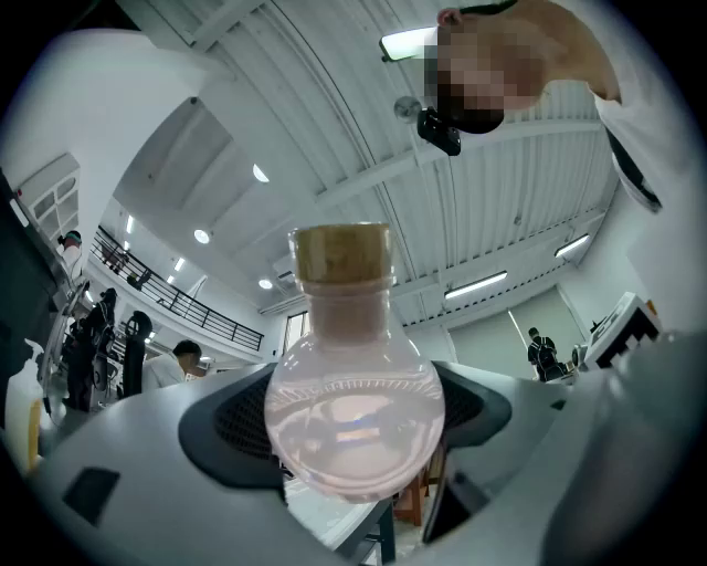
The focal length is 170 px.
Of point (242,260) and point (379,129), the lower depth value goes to point (379,129).
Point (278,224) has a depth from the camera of 5.14 m.
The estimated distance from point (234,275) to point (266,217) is 2.85 m.
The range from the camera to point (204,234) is 4.03 m.
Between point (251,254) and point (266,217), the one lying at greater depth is point (251,254).
